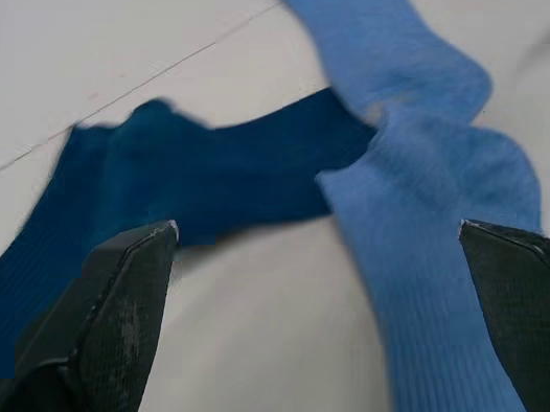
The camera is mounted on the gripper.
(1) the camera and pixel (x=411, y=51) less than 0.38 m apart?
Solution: yes
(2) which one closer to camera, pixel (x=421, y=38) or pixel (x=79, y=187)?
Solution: pixel (x=79, y=187)
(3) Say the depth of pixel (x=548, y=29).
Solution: around 0.268 m
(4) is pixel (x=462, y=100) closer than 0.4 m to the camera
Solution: yes
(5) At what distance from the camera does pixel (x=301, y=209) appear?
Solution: around 0.200 m
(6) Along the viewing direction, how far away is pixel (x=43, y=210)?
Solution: around 0.221 m
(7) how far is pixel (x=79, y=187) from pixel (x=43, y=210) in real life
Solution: around 0.022 m
